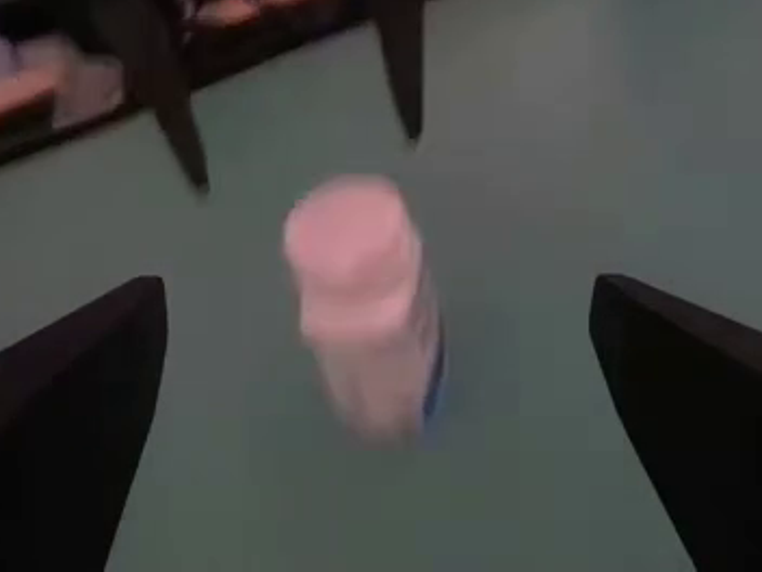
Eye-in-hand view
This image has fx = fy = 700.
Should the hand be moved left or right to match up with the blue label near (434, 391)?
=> Right
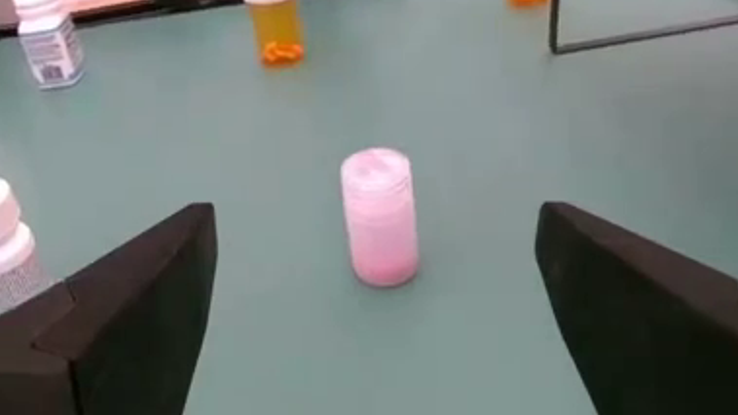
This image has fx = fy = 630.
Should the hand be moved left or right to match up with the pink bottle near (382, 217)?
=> Right
